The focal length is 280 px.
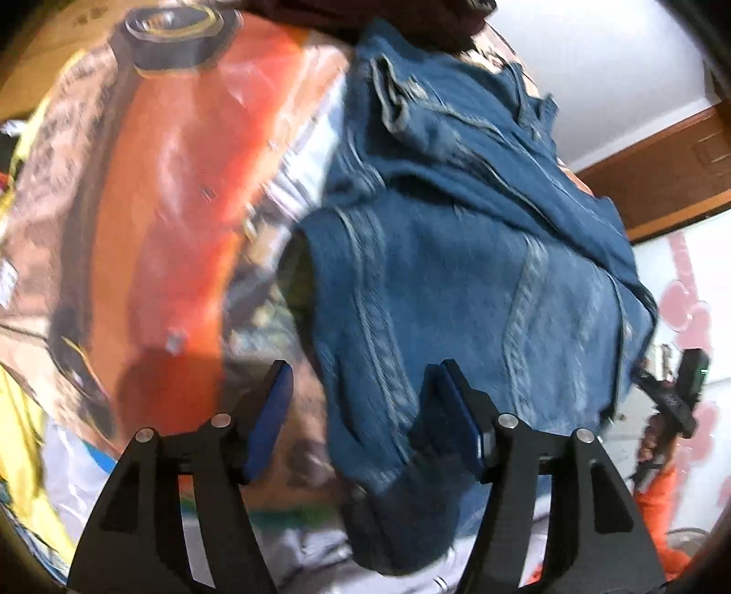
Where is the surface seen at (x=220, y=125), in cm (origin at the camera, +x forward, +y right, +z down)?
(13.2, -8.8, -10.4)

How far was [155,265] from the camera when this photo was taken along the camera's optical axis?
0.113 m

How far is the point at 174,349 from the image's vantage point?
0.111 metres

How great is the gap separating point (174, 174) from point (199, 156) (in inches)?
0.72

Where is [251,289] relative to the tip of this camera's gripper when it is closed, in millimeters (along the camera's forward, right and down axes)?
(6, -58, -38)

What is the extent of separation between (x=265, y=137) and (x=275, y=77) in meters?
0.061

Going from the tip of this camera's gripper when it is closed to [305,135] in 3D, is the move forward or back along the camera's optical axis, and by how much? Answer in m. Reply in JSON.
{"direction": "forward", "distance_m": 0.041}

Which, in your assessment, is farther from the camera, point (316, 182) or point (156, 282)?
point (316, 182)

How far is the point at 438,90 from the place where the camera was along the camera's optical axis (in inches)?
7.62

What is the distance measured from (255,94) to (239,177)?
0.070 metres

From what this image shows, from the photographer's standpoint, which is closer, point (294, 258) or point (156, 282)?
point (156, 282)

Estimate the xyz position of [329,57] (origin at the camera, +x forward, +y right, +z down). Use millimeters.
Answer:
(186, -32, -217)

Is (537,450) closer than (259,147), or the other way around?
(537,450)

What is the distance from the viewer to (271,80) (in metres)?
0.154

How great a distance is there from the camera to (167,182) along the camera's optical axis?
11.5 centimetres

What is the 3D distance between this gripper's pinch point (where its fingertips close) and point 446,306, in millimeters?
50

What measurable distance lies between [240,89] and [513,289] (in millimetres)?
215

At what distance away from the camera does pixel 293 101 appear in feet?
0.549

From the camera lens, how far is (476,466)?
0.220ft

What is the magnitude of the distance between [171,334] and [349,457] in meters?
0.103

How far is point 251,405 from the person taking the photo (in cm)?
8.3

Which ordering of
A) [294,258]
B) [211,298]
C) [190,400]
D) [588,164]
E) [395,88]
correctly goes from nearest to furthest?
1. [190,400]
2. [211,298]
3. [294,258]
4. [395,88]
5. [588,164]

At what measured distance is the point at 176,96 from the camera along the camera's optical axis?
10.9 centimetres

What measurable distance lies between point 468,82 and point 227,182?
25.9 cm

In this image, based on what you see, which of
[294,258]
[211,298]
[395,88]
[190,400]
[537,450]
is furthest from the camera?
[395,88]

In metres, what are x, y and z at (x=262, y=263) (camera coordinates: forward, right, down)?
(0.143, -0.055, -0.017)

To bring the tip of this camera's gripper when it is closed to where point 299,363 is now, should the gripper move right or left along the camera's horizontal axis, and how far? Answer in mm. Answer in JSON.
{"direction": "left", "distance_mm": 31}
